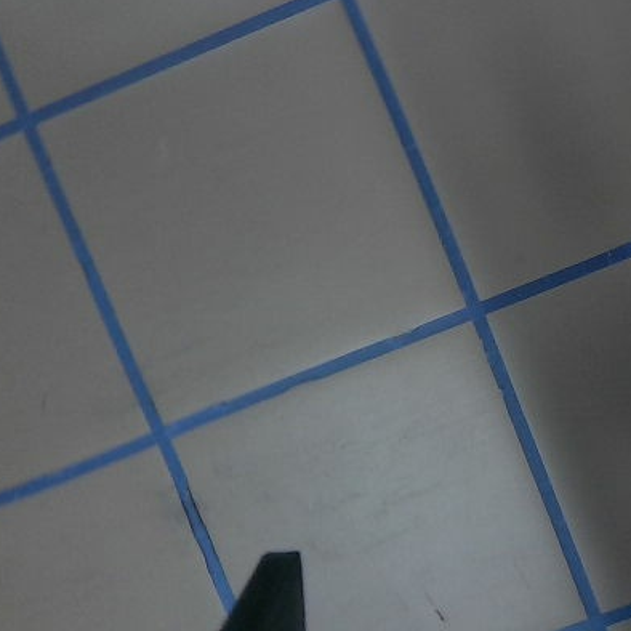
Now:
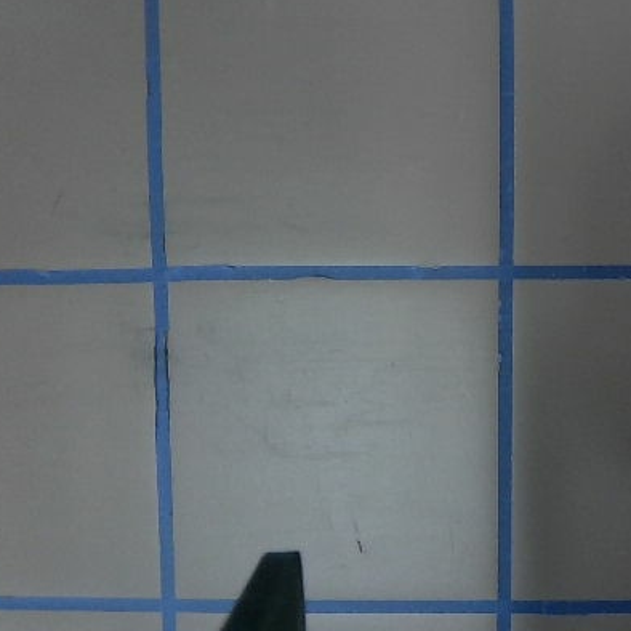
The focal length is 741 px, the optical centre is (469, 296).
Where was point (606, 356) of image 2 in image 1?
[600, 352]
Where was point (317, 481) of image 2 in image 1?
[378, 570]
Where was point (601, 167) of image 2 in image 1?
[525, 178]
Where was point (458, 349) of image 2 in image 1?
[460, 399]
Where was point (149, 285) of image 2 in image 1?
[155, 448]
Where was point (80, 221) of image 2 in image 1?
[72, 414]
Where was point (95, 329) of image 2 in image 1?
[122, 507]
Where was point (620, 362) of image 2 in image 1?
[616, 352]
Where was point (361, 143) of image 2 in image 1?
[296, 243]
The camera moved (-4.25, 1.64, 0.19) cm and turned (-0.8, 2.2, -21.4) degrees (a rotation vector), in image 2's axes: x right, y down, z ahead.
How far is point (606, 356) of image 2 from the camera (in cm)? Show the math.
Same point in image 1: (600, 352)
Lens distortion: small
With the camera's turn undone = (600, 352) rotated by (0.8, -2.2, 21.4) degrees = (544, 380)
Shift in x = 544 − 606 = -62 px
Pixels from centre = 544 − 469 = 75 px
Depth = (focal length × move right − pixels from centre × move ahead) / shift = (741 × (-4.25) − 75 × 0.19) / (-62) = (-3149.25 − 14.25) / (-62) = -3163.5 / (-62) = 51.0 cm
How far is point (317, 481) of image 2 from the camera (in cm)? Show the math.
Same point in image 1: (378, 570)
Lens distortion: small
With the camera's turn undone = (378, 570) rotated by (0.8, -2.2, 21.4) degrees = (258, 503)
Shift in x = 258 − 317 = -59 px
Pixels from centre = 258 − 469 = -211 px
Depth = (focal length × move right − pixels from centre × move ahead) / shift = (741 × (-4.25) − (-211) × 0.19) / (-59) = (-3149.25 − (-40.09)) / (-59) = -3109.16 / (-59) = 52.7 cm
